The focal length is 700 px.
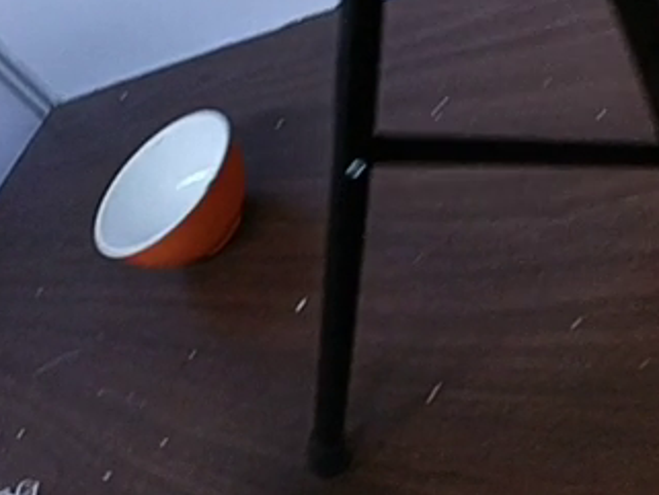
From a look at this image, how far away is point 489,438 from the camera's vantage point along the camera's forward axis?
27.8cm

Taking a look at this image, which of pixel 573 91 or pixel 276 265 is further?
pixel 276 265

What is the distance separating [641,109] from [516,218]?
0.286 ft

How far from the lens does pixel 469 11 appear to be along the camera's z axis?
18.41 inches

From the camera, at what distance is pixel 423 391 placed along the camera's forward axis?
31.1 cm

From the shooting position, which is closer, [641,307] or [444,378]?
[641,307]

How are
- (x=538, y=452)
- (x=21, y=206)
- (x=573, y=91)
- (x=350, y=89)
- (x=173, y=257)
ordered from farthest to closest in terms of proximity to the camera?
(x=21, y=206) → (x=173, y=257) → (x=573, y=91) → (x=538, y=452) → (x=350, y=89)

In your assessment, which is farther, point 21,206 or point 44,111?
point 44,111

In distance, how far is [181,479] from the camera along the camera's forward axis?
0.359m

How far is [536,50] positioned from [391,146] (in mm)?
228

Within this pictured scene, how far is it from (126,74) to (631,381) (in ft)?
2.291

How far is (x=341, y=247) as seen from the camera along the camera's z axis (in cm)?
23.1

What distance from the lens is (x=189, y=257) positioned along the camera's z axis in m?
0.438

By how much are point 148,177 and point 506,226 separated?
26.8 centimetres

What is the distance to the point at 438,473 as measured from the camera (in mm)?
281

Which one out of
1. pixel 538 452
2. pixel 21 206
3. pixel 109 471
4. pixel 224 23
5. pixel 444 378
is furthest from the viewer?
pixel 21 206

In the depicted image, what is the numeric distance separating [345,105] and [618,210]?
0.545 ft

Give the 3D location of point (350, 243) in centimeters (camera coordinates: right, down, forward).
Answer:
(0.7, -0.1, 22.9)

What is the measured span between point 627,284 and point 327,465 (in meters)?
0.152

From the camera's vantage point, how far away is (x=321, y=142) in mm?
472

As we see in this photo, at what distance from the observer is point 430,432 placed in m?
0.296

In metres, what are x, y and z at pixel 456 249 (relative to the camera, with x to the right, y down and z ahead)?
(0.064, 0.001, 0.348)

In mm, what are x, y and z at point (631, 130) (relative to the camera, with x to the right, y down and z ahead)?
(152, -57, 325)
